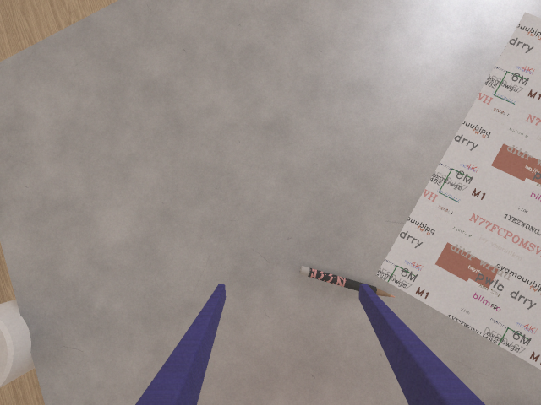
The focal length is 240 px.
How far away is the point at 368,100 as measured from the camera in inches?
9.60

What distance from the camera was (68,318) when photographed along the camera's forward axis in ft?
0.877

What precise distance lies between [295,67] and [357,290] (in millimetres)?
240

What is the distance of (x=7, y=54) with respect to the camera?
1389 mm

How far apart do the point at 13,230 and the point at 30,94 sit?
169 millimetres

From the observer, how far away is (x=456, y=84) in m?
0.235

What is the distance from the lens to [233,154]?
0.843ft

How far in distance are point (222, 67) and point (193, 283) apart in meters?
0.240

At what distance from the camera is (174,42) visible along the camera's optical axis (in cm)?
27.4

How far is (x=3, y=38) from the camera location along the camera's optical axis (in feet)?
4.589

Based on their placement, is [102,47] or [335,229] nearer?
[335,229]

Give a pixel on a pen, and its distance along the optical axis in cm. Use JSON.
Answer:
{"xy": [338, 280], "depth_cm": 22.8}

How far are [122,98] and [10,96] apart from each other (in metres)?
0.153

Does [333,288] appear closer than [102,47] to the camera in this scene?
Yes

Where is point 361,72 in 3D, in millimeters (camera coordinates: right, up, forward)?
(95, 135, 246)

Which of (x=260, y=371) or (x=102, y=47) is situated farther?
(x=102, y=47)

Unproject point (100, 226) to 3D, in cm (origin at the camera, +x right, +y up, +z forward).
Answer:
(-19.5, -2.8, 27.0)

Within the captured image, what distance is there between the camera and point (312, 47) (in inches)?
10.01
